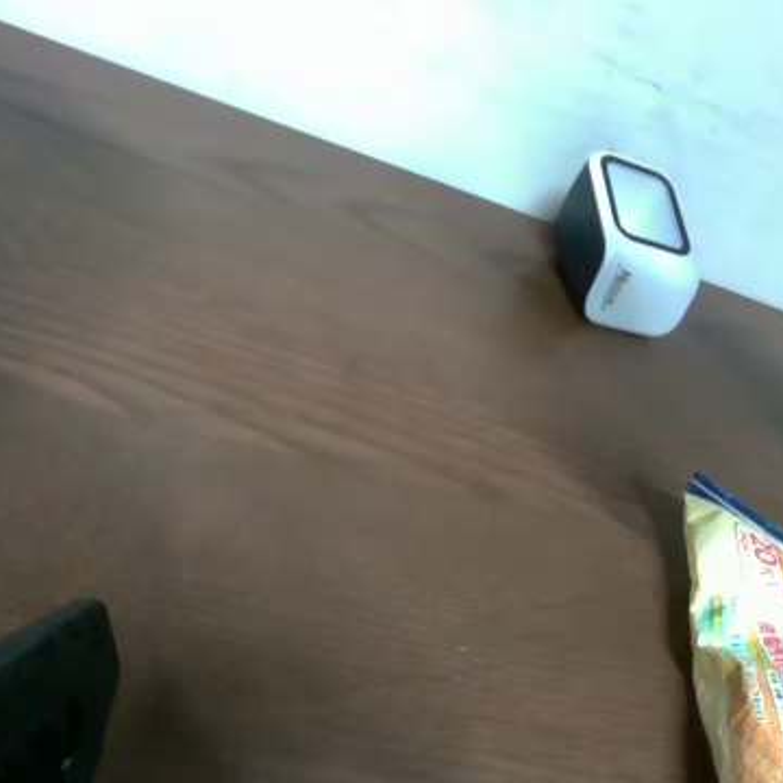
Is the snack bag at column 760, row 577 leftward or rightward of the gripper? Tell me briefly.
Confirmed: right.
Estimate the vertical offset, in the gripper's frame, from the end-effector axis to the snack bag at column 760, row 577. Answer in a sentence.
Go 144 mm down.
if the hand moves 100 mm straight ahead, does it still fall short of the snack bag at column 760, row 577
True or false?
True.
